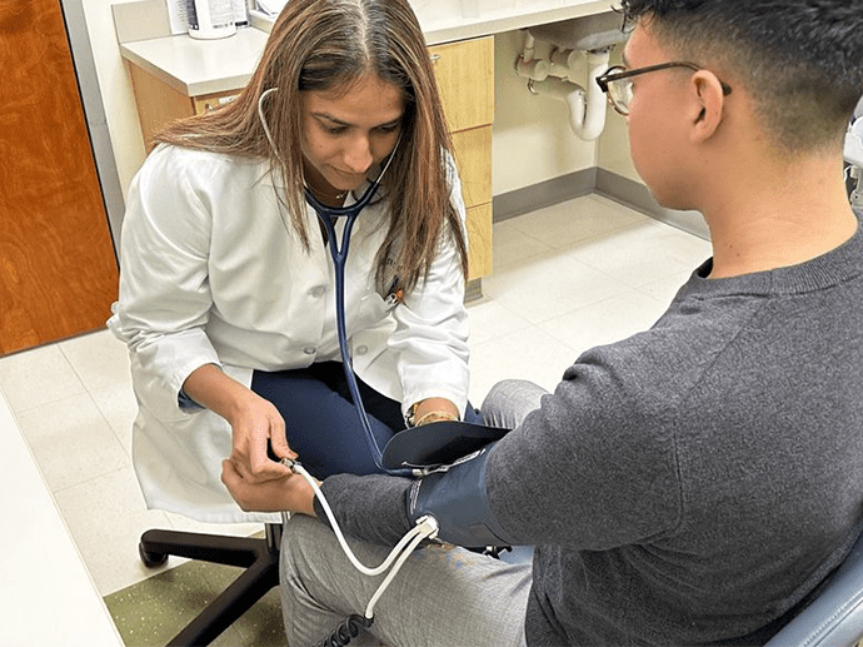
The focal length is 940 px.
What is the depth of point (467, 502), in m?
0.92
